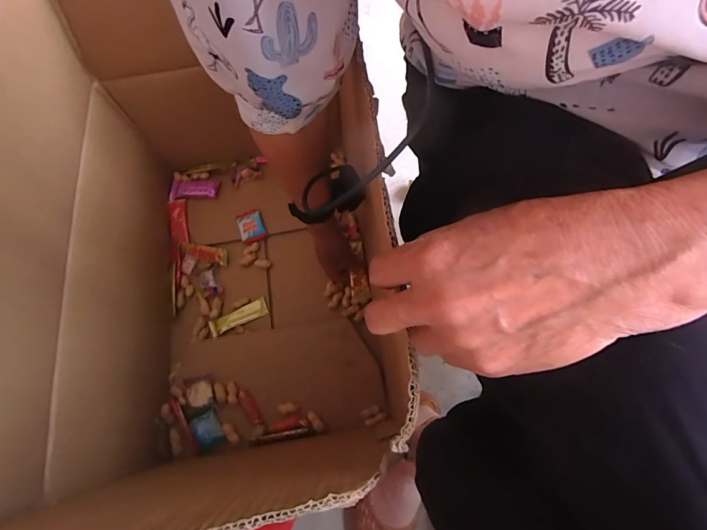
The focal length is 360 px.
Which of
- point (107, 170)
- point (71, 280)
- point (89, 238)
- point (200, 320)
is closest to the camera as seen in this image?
point (71, 280)

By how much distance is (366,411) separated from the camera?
583 mm

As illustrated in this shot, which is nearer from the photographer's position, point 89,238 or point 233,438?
point 89,238

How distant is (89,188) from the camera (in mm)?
498

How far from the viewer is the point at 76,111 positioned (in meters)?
0.479

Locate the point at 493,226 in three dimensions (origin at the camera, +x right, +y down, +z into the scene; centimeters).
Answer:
(6.4, -1.8, 16.5)

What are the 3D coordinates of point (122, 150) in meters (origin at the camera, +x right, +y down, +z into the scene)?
(-0.377, -0.187, 0.594)

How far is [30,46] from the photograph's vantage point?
38.4 cm

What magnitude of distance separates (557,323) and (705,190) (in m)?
0.073

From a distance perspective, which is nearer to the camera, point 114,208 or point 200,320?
point 114,208

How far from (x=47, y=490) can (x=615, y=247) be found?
1.675 ft

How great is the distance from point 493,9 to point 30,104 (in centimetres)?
46.8

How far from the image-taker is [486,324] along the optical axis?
0.162 meters

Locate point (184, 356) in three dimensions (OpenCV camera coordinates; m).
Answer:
(-0.281, 0.153, 0.605)

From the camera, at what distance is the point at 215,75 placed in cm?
27.6

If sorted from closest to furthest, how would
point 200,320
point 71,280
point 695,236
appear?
point 695,236, point 71,280, point 200,320

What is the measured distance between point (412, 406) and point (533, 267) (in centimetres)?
10.8

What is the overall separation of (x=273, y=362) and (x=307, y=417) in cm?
10.5

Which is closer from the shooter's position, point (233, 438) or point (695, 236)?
point (695, 236)

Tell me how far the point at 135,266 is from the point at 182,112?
0.268 metres

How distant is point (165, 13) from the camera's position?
47.8cm

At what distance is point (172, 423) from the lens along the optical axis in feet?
1.829

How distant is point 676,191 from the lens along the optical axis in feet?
0.463
